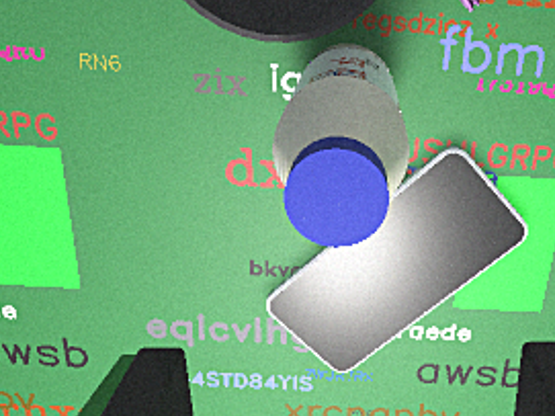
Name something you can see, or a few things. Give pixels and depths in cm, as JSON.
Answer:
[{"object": "bottle", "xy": [340, 171], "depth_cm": 16.9}, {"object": "phone", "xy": [400, 263], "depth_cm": 33.4}]

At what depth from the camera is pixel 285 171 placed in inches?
7.96

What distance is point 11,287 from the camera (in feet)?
1.248

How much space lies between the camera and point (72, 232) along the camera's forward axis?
14.24 inches

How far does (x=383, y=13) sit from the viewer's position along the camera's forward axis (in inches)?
11.61

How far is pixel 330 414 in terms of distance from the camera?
39.0cm

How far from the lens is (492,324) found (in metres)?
0.351

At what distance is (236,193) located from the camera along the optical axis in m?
0.340
